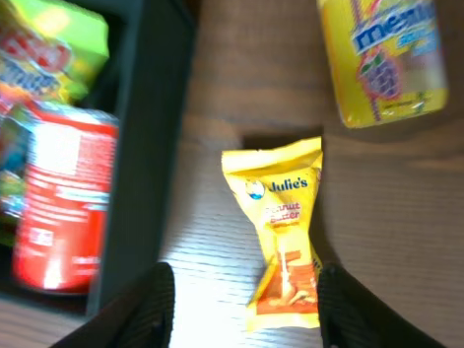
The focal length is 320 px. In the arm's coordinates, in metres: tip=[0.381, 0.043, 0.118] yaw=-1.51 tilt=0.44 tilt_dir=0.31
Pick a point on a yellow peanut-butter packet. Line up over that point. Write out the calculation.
Yellow peanut-butter packet: at (282, 230)
Spot straight below the gripper: (262, 223)
Offset right in the image ≈ 0.012 m
Offset up in the image ≈ -0.003 m
Image right, in the arm's axes = (cos(yaw), sin(yaw)) = (cos(-1.51), sin(-1.51)) = (0.061, -0.998)
Image up, in the arm's axes = (-sin(yaw), cos(yaw)) = (0.998, 0.061)
Move = offset right × image right + offset up × image up = 0.012 × (0.061, -0.998) + (-0.003) × (0.998, 0.061) = (-0.002, -0.012) m
Target = tip + move = (0.381, 0.043) + (-0.002, -0.012) = (0.379, 0.031) m
Length of the move = √((-0.002)² + (-0.012)²) = 0.012 m
Lined up already (within 0.02 m)? 0.012 < 0.02, so yes
